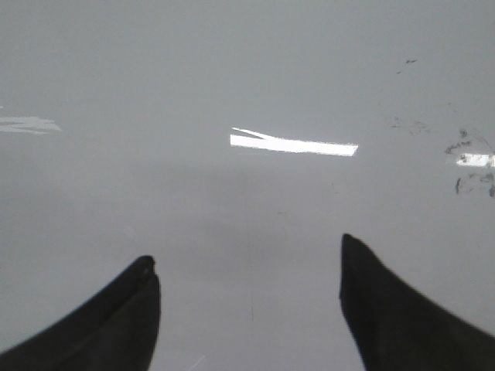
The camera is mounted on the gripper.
Query: how much do we translate the arm in the plane at right angles to the fingers to target the glossy pale grey whiteboard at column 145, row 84
(in cm)
Result: 9.6 cm to the left and 2.7 cm up to line up with the glossy pale grey whiteboard.
Query: Report the distance the glossy pale grey whiteboard lies ahead of the fingertips along the gripper's heading. (in cm)
Result: 25.6 cm ahead.
